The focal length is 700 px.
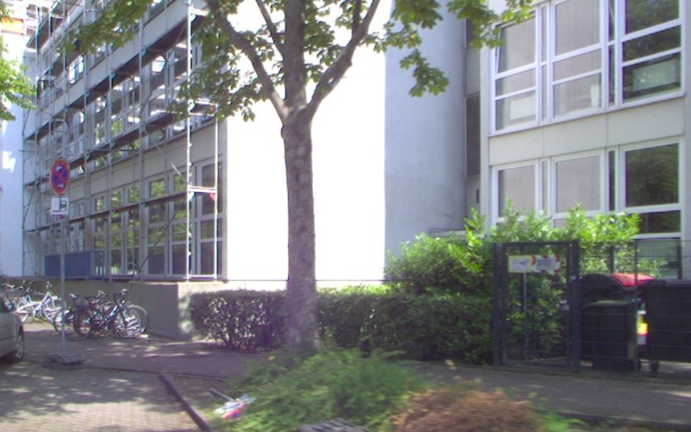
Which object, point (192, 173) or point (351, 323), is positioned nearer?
point (351, 323)

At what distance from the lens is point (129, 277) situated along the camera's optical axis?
20.8m

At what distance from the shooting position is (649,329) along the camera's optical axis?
10506 millimetres

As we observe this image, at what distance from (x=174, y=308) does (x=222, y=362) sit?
446 cm

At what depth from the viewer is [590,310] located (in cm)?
1090

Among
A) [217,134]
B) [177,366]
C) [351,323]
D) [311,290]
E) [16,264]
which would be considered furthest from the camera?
[16,264]

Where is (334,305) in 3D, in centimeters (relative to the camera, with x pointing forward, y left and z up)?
(1240, 22, -152)

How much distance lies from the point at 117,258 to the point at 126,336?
29.2 feet

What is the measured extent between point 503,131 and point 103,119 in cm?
1462

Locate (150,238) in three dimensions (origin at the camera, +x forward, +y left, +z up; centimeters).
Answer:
(2087, 595, -66)

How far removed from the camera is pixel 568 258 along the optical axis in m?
10.8

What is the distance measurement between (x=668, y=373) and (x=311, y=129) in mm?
6831

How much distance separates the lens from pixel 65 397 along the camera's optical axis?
844 centimetres

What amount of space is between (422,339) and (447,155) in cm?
977

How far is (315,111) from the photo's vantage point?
805 centimetres

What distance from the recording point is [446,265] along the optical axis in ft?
42.3

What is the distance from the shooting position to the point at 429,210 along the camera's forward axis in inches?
802

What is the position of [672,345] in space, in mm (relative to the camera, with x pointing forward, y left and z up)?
(10103, -4476, -1736)

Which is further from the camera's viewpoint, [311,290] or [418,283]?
[418,283]

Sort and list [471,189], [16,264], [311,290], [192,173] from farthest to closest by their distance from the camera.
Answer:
[16,264] > [471,189] > [192,173] > [311,290]

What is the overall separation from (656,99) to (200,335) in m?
11.1

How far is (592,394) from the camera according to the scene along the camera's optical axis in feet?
30.5
